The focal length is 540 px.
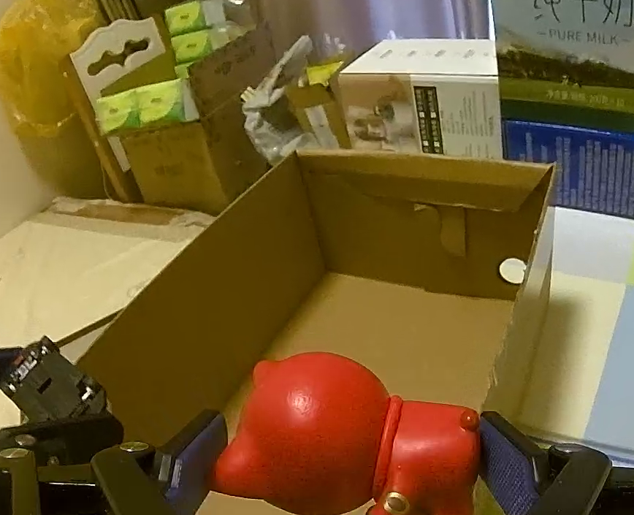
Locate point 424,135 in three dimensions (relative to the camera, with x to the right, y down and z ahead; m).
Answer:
(0.114, -0.133, 0.575)

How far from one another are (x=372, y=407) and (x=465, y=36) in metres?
1.561

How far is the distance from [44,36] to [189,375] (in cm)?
128.8

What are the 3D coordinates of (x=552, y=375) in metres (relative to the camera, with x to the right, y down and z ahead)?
(0.171, 0.084, 0.365)

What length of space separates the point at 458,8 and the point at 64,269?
1.279 metres

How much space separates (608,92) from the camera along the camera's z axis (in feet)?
1.408

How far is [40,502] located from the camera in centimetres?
6.9

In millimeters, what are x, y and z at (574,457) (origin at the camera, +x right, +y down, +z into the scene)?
(45, 35, 85)

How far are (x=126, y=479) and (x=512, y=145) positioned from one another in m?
0.513

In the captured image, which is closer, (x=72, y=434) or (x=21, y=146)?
(x=72, y=434)

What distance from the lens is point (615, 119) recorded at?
44.0 centimetres

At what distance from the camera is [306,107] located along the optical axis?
1.165 m

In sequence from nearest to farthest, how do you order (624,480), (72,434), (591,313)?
(624,480) < (72,434) < (591,313)

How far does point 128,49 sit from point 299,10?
59.6 cm

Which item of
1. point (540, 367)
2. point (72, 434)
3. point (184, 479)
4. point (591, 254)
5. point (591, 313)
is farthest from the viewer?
point (591, 254)

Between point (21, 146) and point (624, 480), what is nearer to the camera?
point (624, 480)

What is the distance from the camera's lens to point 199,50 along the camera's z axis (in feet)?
4.537

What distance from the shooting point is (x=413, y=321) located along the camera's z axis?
1.440 feet

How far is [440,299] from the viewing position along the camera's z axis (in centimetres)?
45.0

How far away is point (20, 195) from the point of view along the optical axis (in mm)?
1521

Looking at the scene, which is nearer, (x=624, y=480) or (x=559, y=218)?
(x=624, y=480)

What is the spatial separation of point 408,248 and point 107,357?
25.4 centimetres

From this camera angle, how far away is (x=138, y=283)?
3.602ft
